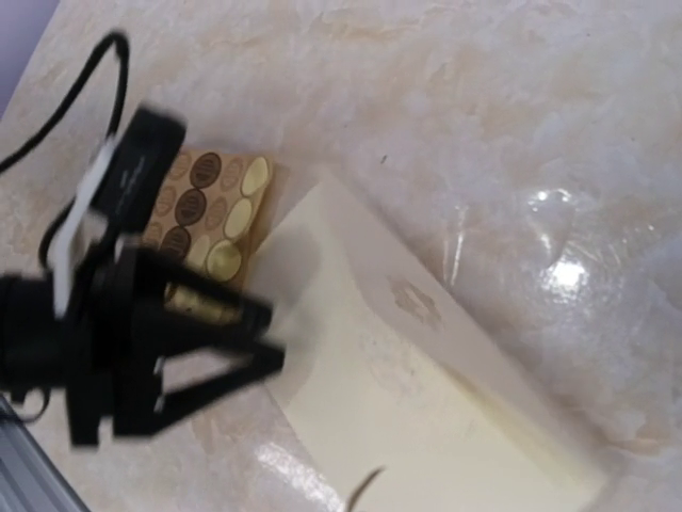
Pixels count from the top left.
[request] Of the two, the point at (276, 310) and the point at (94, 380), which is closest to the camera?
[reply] the point at (94, 380)
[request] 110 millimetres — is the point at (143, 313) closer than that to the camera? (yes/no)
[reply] no
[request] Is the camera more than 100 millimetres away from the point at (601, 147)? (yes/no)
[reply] yes
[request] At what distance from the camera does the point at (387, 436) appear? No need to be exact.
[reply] approximately 254 millimetres
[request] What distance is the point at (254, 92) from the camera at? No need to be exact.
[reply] approximately 367 millimetres
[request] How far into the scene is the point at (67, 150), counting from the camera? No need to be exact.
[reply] approximately 487 millimetres
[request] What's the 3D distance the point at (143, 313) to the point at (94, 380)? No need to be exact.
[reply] approximately 35 millimetres
